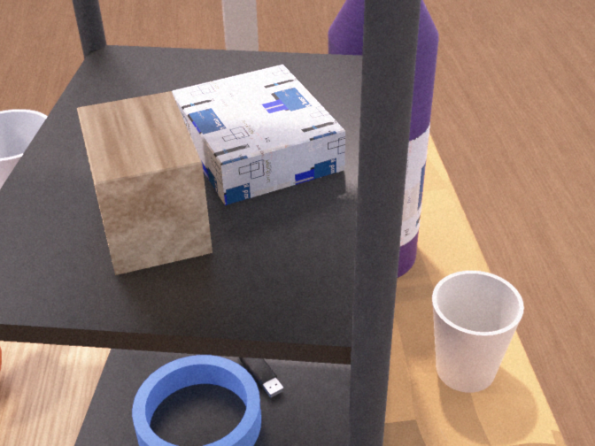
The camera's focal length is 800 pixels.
Q1. Is the camera more than 40 cm away from the plug at pixel x=263, y=375? Format: JSON
A1. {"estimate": true}

Q2. Can you tell how far the box at pixel x=260, y=133 is from the camera (cm)? Format: JSON
A2. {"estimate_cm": 44.9}

Q3. Estimate the distance from the camera to the cup at pixel x=475, y=311. Use cm. Format: JSON
A3. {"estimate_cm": 66.0}

Q4. Which one's nearer, the point at x=122, y=207 or the point at x=283, y=86? Format: JSON
A4. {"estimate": "point at x=122, y=207"}

Q5. What is the distance between the plug at pixel x=263, y=375 and the point at x=112, y=363, measured point to point (cm)? Format: JSON
A5. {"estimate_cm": 12.8}

Q6. Which is the more faraway one, the point at x=112, y=363 or the point at x=122, y=167? Format: JSON
A6. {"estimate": "point at x=112, y=363"}

Q7. please estimate depth for the point at x=38, y=231
Use cm. Format: JSON
A7. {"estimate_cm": 43.2}

Q8. Is the point at x=289, y=201 less than 30 cm from the camera? Format: JSON
A8. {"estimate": false}

